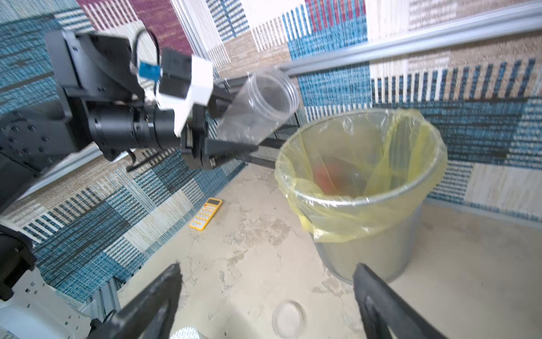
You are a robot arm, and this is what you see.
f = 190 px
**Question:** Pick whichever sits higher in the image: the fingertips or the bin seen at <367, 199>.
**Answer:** the bin seen at <367, 199>

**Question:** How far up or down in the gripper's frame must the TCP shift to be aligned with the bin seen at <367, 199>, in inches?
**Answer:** down by 2.1 inches

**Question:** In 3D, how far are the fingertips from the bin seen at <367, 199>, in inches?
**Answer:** approx. 7.7 inches

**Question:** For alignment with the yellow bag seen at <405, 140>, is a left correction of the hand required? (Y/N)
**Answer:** N

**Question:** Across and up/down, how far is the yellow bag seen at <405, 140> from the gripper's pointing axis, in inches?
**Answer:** right by 10.1 inches, down by 1.2 inches

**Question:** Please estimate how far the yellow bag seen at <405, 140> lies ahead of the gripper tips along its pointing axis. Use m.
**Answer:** approx. 0.283 metres

